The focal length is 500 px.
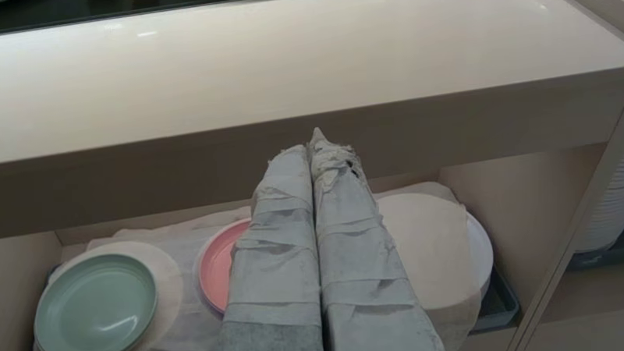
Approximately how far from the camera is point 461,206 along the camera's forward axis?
3.006 feet

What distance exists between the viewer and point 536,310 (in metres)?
0.80

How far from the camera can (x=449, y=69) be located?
48.9 centimetres

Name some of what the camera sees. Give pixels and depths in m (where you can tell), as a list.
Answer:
- mint-green plate [94, 307]: 0.761 m
- pink plate [219, 261]

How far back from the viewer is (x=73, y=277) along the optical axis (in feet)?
2.61

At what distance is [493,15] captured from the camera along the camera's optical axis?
0.57 metres

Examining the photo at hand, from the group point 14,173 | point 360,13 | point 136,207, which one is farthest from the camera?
point 360,13

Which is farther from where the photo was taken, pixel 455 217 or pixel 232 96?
pixel 455 217

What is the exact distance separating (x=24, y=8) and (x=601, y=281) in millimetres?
1019

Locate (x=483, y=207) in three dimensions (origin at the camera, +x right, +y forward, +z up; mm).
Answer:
(292, 881, -56)

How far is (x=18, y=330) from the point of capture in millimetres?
728

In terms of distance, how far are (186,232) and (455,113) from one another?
59.0 cm

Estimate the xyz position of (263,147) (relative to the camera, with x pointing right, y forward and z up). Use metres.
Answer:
(-0.046, 0.453, 0.025)

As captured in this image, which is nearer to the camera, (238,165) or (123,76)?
(238,165)

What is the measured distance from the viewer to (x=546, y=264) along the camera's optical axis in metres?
0.74

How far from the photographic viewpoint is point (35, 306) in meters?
0.80

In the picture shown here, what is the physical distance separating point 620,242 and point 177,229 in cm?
80.4

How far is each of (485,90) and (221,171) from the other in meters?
0.25
